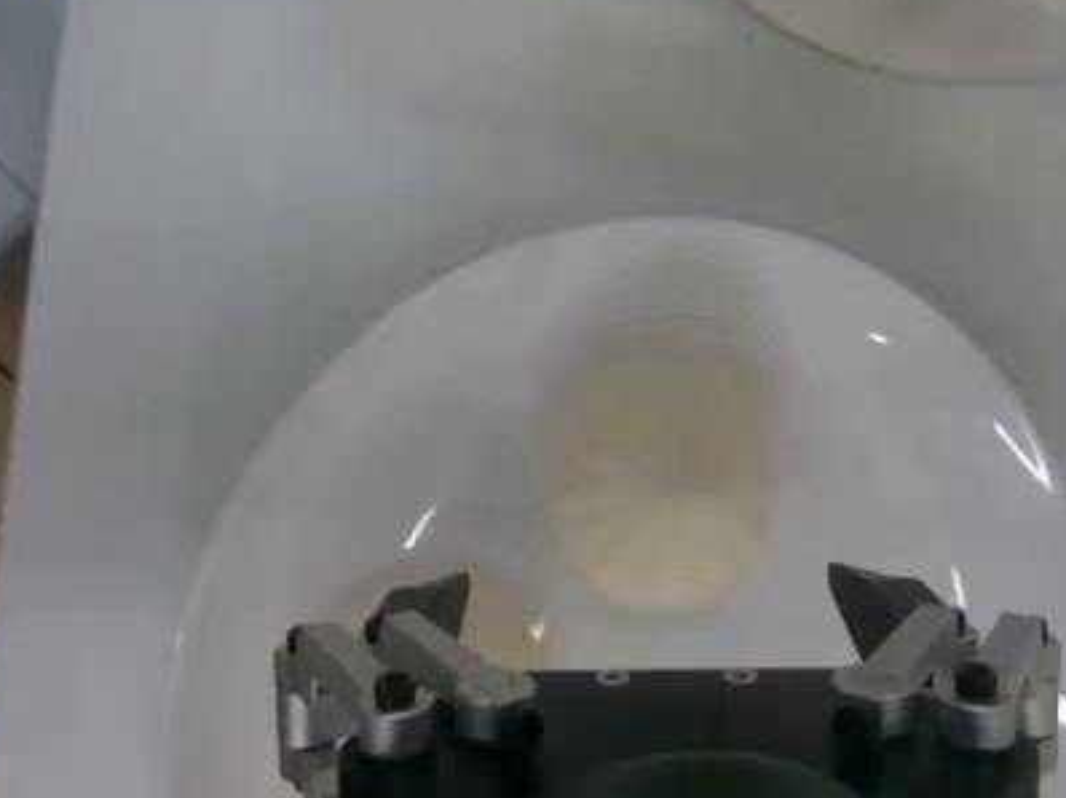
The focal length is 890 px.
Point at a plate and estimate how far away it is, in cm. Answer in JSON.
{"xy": [341, 494], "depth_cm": 27.2}
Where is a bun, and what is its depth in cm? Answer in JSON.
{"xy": [662, 480], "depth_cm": 30.3}
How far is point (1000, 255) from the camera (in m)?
0.345
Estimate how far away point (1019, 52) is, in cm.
34.4
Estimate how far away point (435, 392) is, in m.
0.279
